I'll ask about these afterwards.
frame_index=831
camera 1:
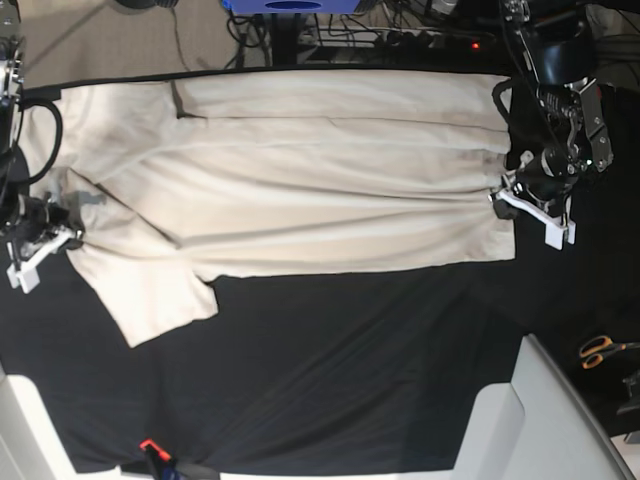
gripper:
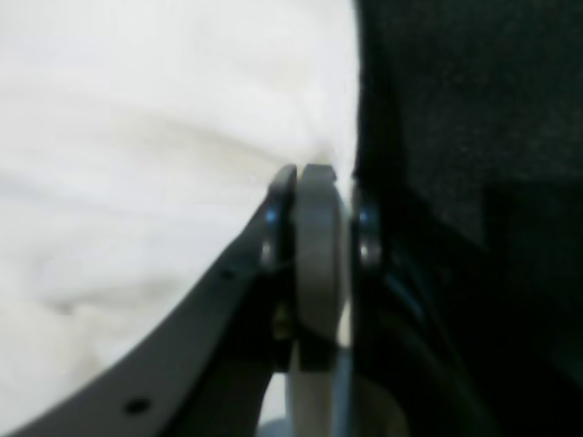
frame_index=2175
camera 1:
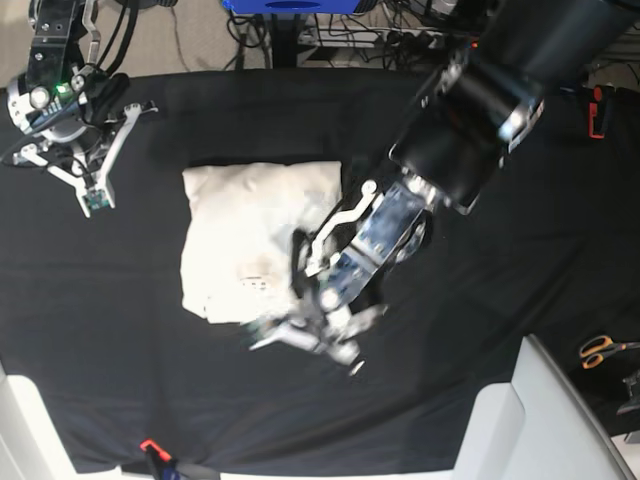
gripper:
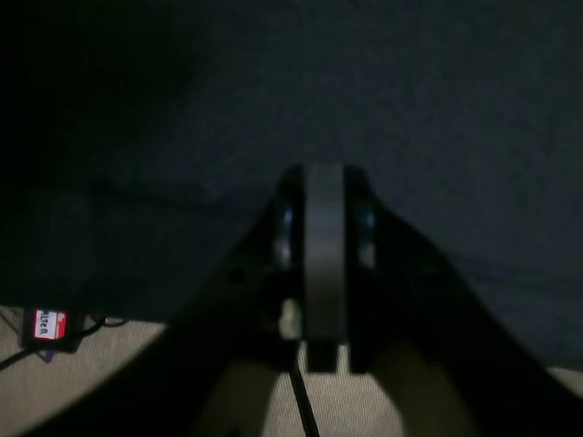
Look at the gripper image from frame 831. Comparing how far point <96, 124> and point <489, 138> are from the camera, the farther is point <96, 124>.
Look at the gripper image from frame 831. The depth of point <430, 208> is 13 centimeters.
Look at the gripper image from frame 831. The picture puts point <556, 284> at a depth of 12 centimeters.
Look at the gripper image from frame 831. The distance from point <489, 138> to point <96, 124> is 11 centimeters.
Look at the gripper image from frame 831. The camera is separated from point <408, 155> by 13 centimeters.
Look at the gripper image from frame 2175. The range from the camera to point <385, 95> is 20 centimeters.
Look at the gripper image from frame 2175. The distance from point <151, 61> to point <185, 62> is 1 centimeter.
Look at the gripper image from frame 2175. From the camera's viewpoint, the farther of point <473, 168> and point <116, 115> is point <473, 168>.
